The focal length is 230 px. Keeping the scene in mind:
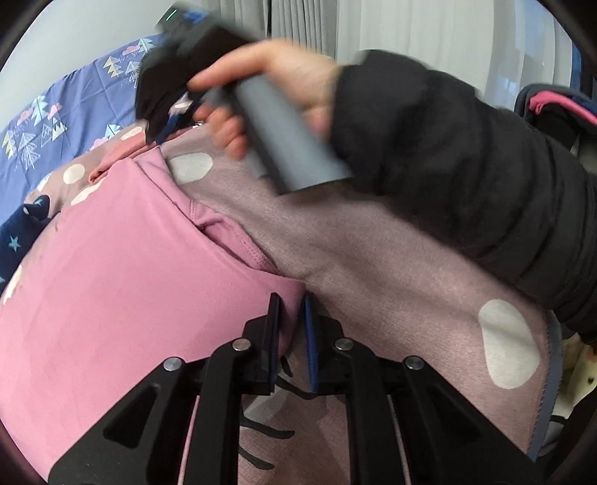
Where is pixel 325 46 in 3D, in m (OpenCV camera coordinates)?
(0.143, -0.934, 0.788)

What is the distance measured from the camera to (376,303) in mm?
114

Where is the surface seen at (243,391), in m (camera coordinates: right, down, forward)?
(-0.017, 0.047, 0.060)

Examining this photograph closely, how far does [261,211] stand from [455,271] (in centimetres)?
13.9

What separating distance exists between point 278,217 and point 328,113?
3.00 inches

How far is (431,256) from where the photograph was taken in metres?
0.131

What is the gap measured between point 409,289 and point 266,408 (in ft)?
0.320

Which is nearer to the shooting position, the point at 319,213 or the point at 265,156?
the point at 265,156

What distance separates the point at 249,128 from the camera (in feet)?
0.419

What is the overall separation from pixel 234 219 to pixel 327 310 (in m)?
0.086

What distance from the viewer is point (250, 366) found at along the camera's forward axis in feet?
0.213

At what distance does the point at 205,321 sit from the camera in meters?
0.106

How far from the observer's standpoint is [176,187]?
17.2 centimetres

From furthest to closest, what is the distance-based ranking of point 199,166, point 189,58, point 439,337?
1. point 199,166
2. point 189,58
3. point 439,337

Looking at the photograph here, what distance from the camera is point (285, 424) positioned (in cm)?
8.1

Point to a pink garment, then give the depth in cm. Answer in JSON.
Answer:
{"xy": [123, 268], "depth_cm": 12.5}

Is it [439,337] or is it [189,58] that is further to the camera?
[189,58]

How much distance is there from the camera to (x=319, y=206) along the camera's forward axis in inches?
6.48

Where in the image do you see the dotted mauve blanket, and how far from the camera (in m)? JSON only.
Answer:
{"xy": [391, 283], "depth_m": 0.121}
